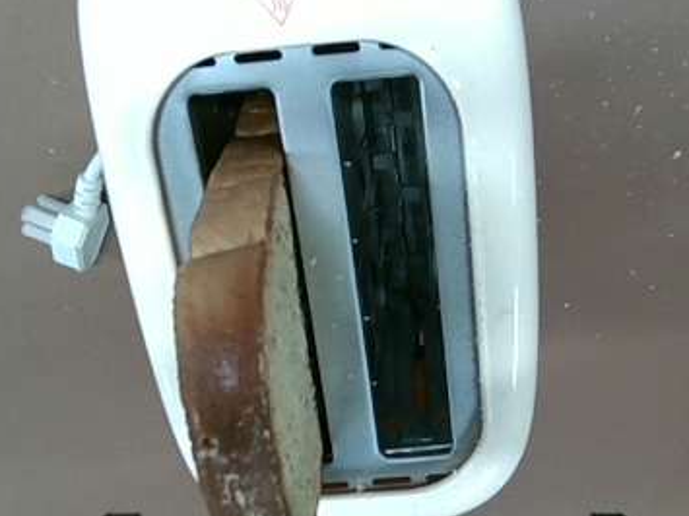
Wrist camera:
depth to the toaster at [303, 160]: 0.223 metres.
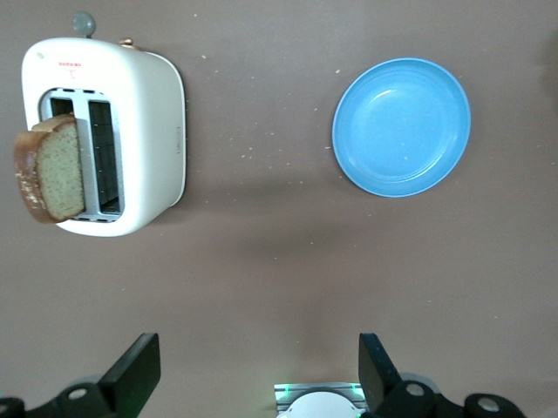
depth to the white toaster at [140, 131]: 0.374 metres.
